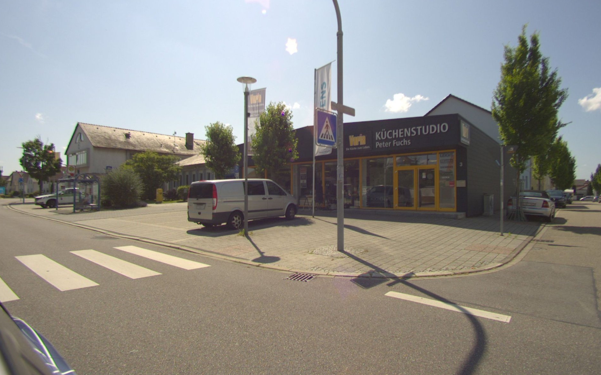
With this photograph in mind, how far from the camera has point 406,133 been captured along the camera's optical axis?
14545mm

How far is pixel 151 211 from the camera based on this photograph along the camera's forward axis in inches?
851

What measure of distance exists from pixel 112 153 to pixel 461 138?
46195 millimetres

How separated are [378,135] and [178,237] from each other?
10.1m

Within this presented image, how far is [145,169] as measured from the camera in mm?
33434

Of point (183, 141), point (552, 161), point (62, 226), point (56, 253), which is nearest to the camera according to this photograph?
point (56, 253)

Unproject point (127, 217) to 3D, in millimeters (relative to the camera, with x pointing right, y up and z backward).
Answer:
(-9751, -1644, -17695)

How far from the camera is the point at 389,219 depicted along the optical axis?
1462 centimetres

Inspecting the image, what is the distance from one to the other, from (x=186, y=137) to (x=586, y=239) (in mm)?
57786

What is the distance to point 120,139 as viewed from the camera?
4815 cm

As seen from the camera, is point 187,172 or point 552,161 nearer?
point 552,161

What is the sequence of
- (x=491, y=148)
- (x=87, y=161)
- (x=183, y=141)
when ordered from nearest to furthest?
(x=491, y=148) → (x=87, y=161) → (x=183, y=141)

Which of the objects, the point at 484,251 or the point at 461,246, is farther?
the point at 461,246

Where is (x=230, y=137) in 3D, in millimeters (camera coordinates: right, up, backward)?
(-4384, 3026, -19710)

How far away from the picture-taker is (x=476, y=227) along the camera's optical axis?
12.2 meters

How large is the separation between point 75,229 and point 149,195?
72.7 ft

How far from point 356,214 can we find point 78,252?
1181cm

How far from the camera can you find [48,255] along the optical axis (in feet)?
24.6

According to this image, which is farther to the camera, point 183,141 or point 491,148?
point 183,141

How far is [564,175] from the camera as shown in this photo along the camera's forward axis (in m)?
41.0

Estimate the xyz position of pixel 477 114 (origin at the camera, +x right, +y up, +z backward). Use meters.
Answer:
(16.90, 6.77, -30.64)

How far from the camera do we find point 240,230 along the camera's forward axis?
12.0 m

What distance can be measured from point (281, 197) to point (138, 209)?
1560 cm
